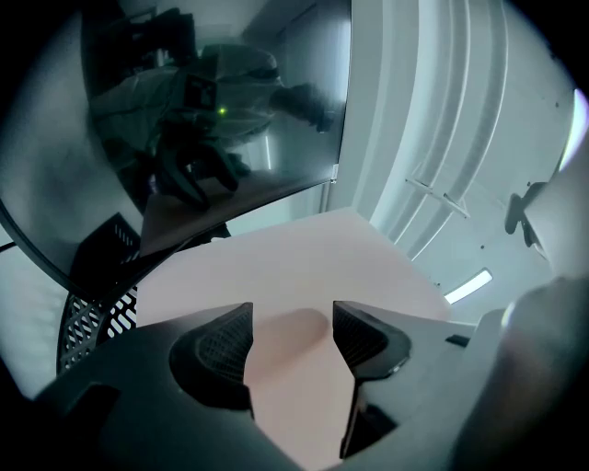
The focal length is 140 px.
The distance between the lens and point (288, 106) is 9.2 cm.
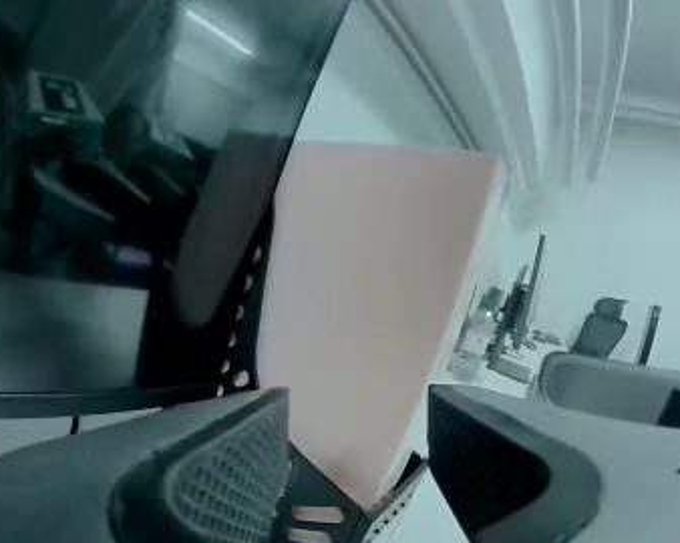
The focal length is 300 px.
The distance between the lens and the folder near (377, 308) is 16.7 cm.
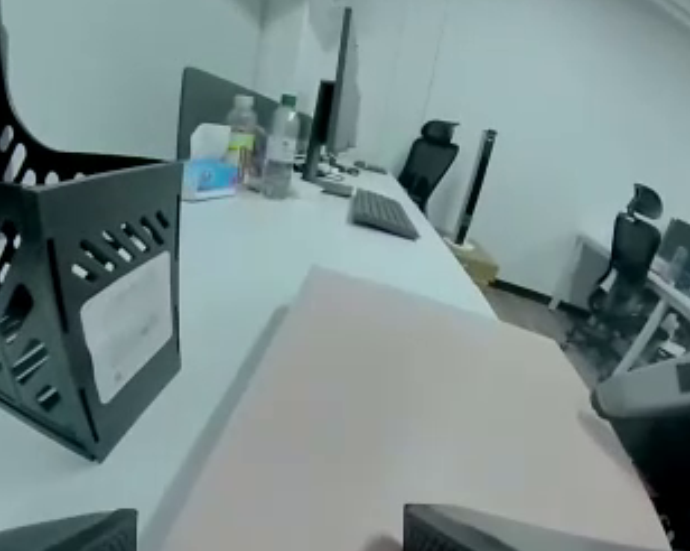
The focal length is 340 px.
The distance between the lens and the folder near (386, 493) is 9.8 cm.
